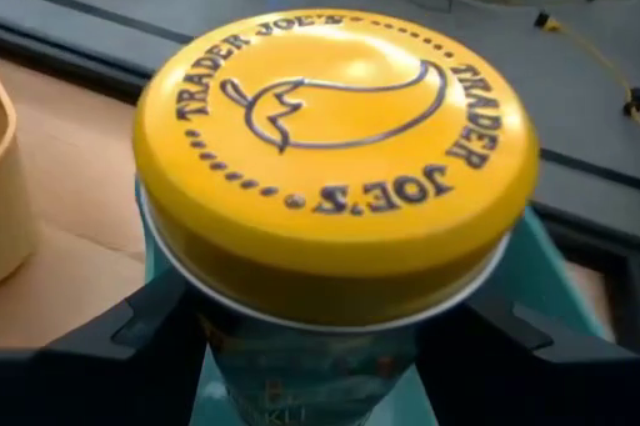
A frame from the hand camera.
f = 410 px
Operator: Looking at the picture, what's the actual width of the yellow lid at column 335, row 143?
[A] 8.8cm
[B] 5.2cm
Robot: B
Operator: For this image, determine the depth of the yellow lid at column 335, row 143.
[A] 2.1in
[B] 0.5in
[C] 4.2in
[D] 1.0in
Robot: A
